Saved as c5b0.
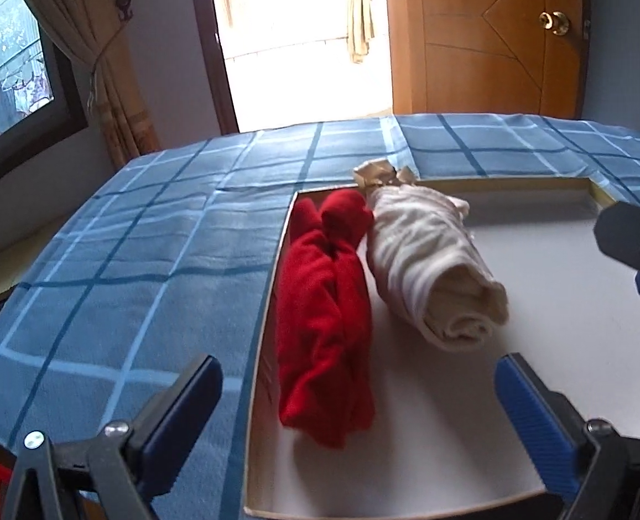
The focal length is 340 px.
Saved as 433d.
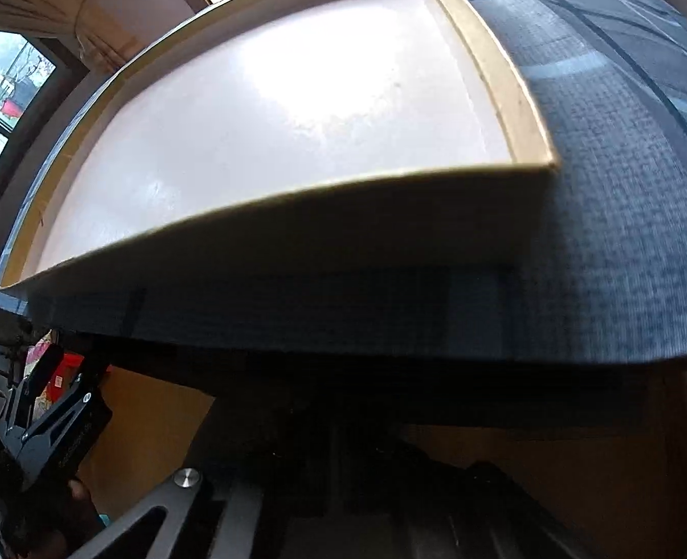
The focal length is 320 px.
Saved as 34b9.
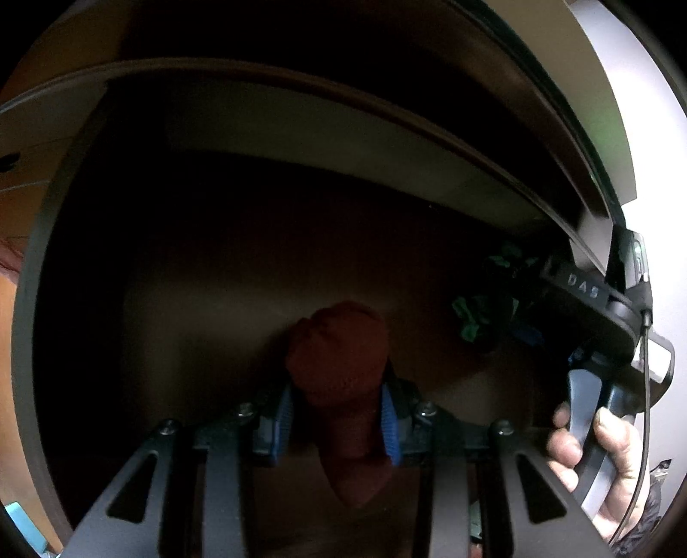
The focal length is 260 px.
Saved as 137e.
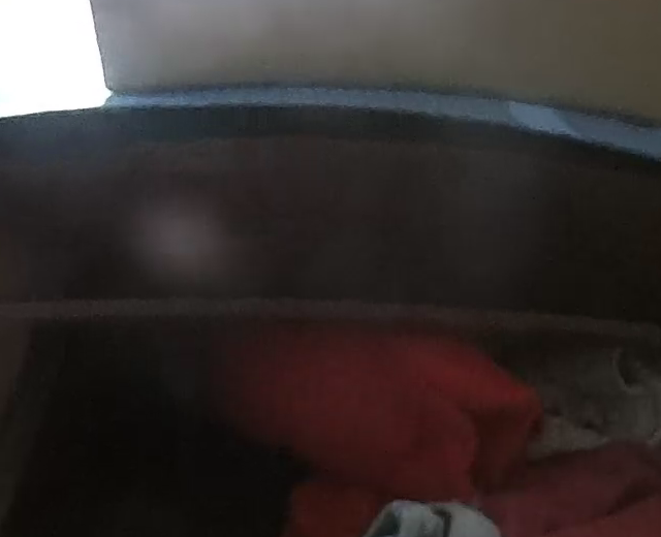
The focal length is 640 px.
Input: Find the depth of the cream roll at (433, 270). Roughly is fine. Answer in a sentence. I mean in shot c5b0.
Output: The z-distance from the camera to the cream roll at (433, 270) is 15 cm.
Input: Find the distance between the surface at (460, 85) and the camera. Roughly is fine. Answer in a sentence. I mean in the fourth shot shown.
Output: In camera coordinates, the surface at (460, 85) has a depth of 11 cm.
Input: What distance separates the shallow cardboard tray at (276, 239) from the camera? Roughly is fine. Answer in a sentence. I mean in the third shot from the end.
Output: The depth of the shallow cardboard tray at (276, 239) is 6 cm.
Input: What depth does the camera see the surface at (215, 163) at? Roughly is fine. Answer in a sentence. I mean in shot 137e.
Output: The surface at (215, 163) has a depth from the camera of 10 cm.
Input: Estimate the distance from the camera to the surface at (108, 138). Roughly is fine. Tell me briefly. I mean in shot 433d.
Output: The depth of the surface at (108, 138) is 19 cm.
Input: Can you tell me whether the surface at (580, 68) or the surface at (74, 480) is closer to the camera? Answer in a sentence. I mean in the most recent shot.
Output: Between the surface at (580, 68) and the surface at (74, 480), the one closer to the camera is the surface at (580, 68).
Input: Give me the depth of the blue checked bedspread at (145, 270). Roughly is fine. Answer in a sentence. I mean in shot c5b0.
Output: The distance from the camera to the blue checked bedspread at (145, 270) is 28 cm.
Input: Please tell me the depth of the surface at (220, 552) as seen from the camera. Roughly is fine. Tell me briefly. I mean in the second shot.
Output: The surface at (220, 552) is at a depth of 4 cm.
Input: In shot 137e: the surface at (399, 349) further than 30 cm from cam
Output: No
